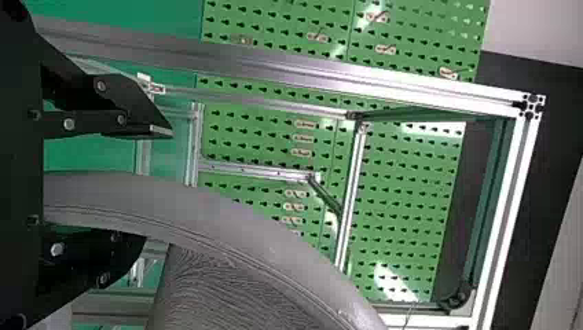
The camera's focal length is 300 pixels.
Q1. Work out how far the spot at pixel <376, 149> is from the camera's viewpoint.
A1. 1096 mm

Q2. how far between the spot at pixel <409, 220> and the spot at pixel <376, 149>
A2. 316 mm

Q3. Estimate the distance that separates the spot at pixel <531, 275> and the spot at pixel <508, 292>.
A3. 132 mm

